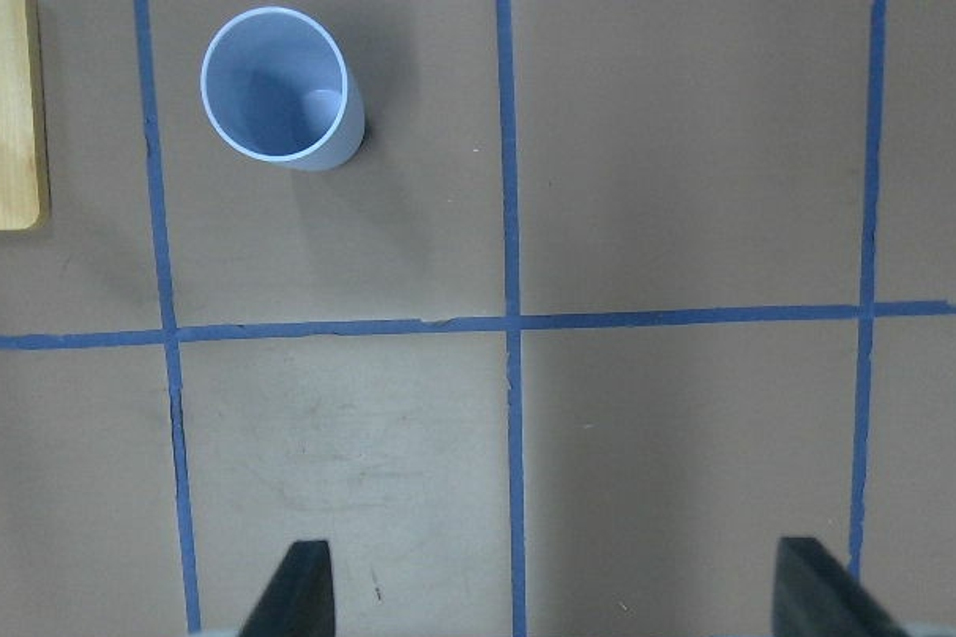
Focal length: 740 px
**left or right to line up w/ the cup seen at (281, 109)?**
Left.

